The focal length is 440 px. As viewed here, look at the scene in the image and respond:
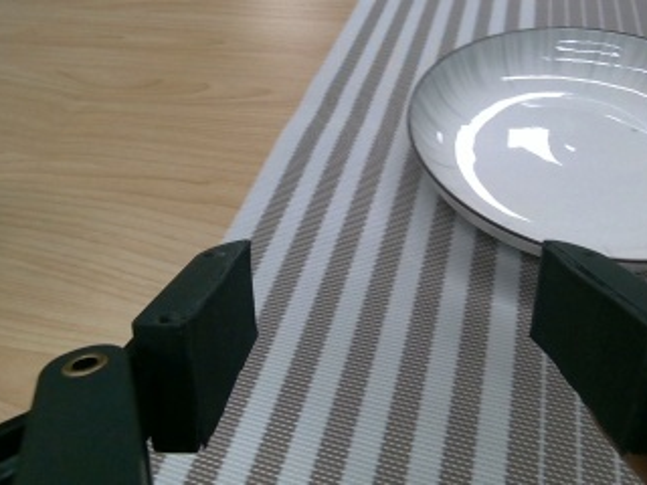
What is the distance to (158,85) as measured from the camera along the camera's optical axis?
342mm

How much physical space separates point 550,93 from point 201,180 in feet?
0.726

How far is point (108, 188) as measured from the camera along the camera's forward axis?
0.277m

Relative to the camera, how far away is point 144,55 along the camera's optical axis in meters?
0.374

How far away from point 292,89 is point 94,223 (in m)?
0.156

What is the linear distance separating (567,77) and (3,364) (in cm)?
34.1

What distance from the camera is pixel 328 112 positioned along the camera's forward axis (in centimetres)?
29.4

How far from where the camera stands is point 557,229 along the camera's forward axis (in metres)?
0.206

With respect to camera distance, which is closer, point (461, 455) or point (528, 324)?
point (461, 455)

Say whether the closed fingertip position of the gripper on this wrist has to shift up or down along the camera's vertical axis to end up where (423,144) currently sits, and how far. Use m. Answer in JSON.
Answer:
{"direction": "up", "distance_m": 0.058}

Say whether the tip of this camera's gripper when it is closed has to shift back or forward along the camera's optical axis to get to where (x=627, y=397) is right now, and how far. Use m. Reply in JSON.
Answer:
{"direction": "back", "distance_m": 0.047}

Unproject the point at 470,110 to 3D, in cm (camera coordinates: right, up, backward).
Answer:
(8.9, 8.0, -26.0)

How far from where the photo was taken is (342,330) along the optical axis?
196 mm

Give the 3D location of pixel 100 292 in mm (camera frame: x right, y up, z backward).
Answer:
(-112, -25, -230)

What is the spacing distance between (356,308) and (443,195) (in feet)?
0.215

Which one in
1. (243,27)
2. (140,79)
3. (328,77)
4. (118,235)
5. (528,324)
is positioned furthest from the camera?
(243,27)

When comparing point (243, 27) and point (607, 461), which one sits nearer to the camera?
point (607, 461)

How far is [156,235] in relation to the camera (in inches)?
9.76

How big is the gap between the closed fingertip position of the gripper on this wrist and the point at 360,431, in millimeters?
88

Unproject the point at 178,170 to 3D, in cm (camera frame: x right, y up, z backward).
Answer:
(-8.8, 4.4, -27.8)

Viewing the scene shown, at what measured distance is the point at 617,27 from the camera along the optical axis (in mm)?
314

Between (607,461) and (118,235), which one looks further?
(118,235)

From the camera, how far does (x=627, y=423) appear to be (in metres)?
0.065

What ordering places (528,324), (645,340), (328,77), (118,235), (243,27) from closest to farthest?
(645,340)
(528,324)
(118,235)
(328,77)
(243,27)

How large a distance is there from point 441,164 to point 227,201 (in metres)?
0.122

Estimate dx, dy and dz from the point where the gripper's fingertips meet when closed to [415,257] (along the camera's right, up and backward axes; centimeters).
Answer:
(2.7, -0.1, -10.2)

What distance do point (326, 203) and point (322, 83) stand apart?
11.7 centimetres
